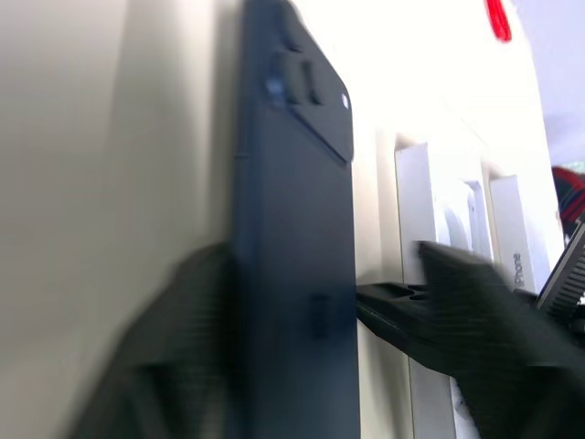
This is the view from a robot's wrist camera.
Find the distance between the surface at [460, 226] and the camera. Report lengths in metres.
About 0.230 m from the camera.
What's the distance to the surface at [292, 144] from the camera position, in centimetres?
11.2 cm from the camera.
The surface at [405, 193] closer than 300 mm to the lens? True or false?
True.
